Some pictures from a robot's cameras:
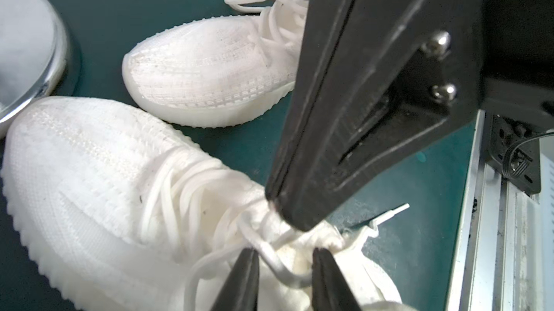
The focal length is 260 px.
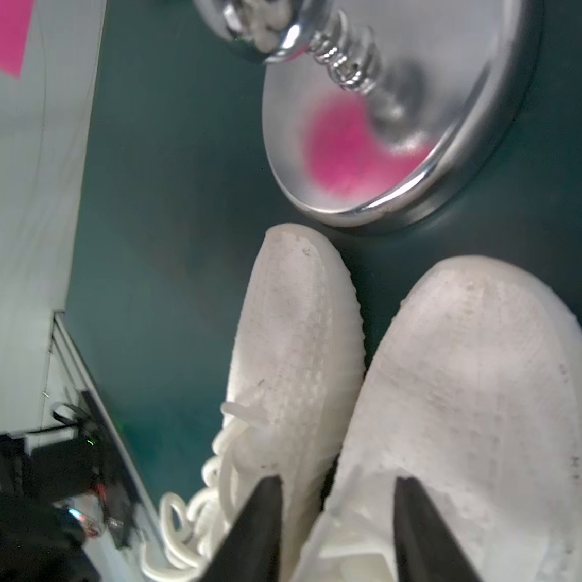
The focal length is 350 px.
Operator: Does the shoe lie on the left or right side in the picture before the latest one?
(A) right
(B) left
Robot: B
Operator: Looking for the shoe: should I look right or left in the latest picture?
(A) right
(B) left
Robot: A
